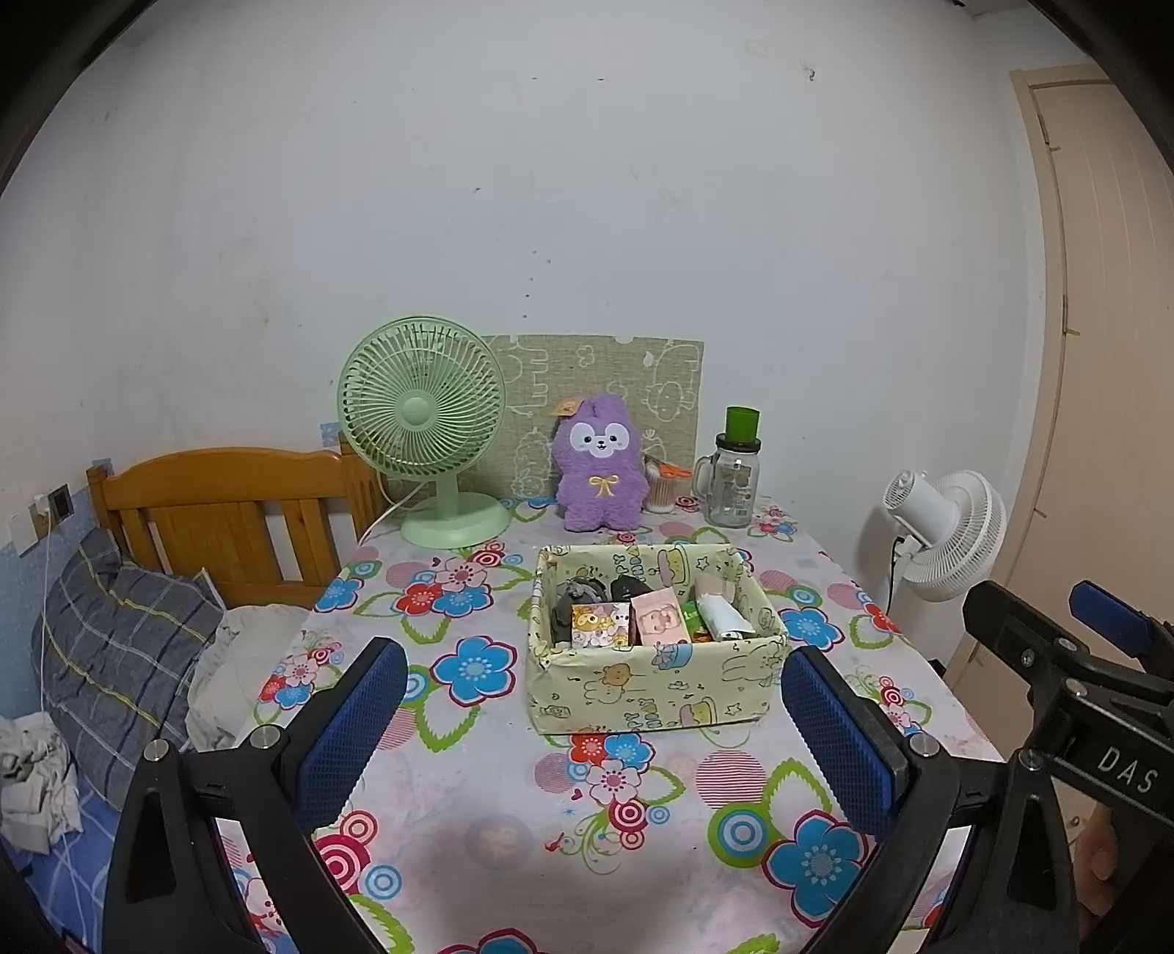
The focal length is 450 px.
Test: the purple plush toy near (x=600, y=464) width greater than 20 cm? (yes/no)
No.
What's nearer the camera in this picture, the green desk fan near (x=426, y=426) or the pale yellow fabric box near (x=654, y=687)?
The pale yellow fabric box.
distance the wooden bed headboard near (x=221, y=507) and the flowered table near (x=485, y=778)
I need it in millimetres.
Around 830 mm.
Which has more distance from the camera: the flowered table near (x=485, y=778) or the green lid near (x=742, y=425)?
The green lid.
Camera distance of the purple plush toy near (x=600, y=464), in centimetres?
Around 67.0 cm.
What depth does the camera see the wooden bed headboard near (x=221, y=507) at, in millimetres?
Around 706 mm.
